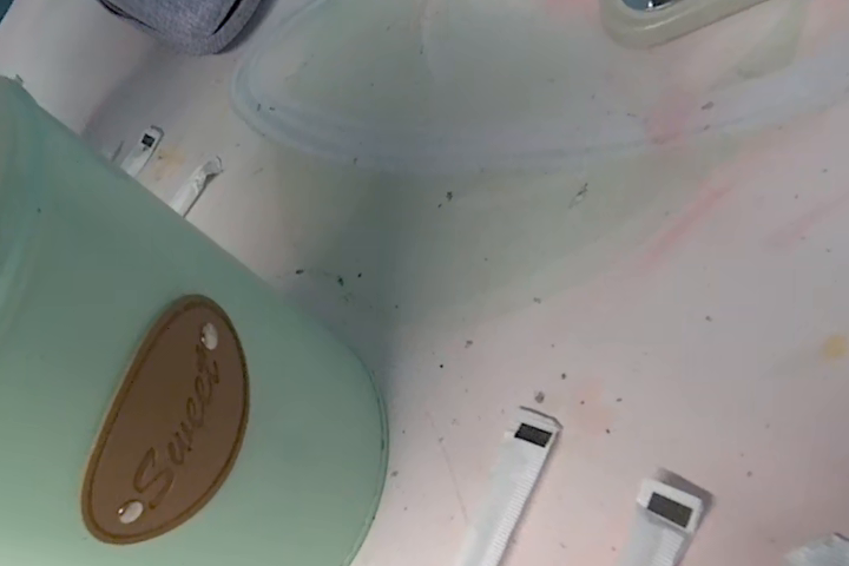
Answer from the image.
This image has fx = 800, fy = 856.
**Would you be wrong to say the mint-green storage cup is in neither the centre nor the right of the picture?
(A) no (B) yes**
A

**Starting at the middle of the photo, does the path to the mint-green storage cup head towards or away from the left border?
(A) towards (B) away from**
A

